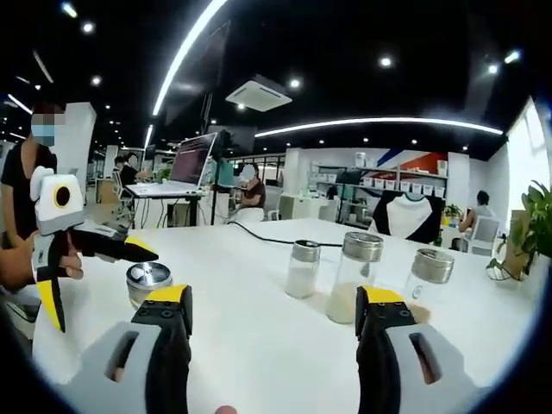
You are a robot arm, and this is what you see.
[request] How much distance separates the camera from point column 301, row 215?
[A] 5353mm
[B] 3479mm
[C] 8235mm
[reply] [B] 3479mm
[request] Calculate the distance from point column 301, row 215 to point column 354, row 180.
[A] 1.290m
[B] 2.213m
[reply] [A] 1.290m
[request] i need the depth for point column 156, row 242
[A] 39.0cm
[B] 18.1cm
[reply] [A] 39.0cm
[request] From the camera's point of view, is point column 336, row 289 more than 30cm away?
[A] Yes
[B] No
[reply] [B] No
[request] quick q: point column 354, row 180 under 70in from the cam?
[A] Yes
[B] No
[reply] [B] No
